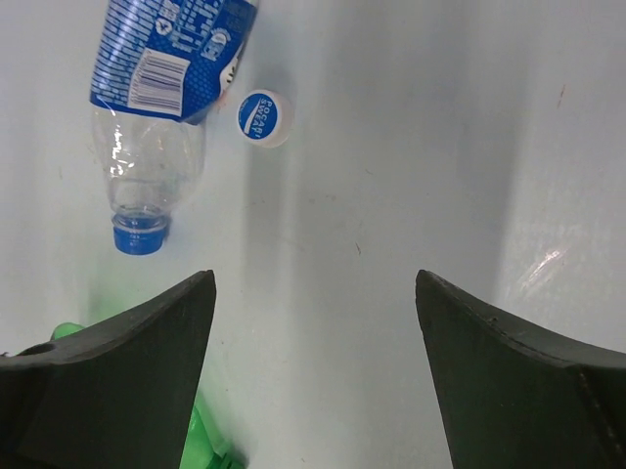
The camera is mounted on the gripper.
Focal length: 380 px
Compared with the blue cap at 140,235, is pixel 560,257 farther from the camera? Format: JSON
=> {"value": false}
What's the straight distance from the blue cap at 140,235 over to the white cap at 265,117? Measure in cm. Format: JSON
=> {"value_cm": 11.1}
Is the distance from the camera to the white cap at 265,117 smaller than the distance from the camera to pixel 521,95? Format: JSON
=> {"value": false}
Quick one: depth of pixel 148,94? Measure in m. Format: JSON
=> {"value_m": 0.195}
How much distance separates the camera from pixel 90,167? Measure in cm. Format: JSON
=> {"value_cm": 28.4}
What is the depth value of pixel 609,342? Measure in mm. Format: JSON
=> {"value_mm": 171}
